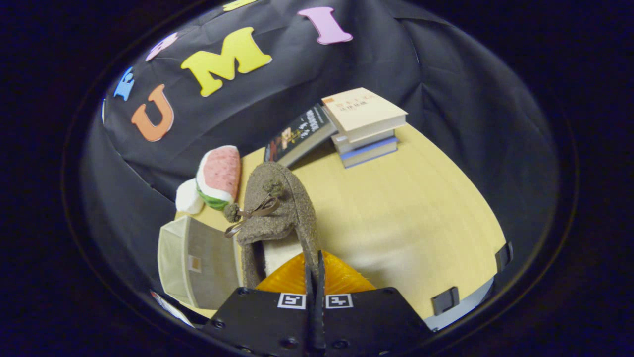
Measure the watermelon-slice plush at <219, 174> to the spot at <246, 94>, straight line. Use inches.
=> 15.9 inches
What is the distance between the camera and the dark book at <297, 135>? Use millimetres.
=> 442 millimetres
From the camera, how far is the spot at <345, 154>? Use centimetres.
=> 39.9 centimetres
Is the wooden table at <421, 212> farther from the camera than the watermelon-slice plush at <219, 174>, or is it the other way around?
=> the watermelon-slice plush
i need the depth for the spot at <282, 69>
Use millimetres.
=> 473 millimetres
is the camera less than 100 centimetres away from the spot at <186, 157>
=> yes
